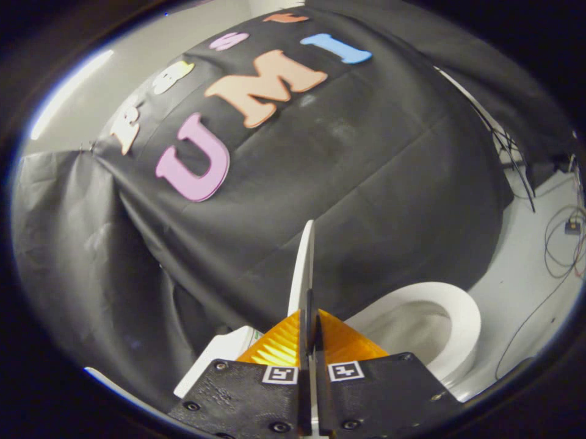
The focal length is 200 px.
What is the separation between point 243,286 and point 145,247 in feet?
1.418

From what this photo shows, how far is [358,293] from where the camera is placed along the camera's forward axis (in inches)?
25.22

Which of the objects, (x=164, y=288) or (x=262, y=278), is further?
(x=262, y=278)

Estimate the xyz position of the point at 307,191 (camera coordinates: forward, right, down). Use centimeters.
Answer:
(60.9, 4.6, -10.0)

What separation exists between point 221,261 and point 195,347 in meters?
0.377

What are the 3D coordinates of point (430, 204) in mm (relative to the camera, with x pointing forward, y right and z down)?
(547, 461, -62)

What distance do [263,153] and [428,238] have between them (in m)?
0.659

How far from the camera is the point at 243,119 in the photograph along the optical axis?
23.24 inches

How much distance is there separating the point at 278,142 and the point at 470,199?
2.484ft

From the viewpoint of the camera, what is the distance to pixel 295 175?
1.993 ft

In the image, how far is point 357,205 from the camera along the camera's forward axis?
0.589 metres

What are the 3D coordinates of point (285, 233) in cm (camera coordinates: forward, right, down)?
(64.2, -2.3, 5.1)

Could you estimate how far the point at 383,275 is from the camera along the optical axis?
616 millimetres

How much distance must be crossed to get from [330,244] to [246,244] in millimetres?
287

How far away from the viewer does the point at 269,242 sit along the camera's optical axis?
2.148 feet

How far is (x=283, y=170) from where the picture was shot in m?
0.610

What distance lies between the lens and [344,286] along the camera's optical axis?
25.31 inches

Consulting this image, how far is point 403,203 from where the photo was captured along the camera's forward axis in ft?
1.850

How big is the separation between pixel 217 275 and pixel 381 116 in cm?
87.0
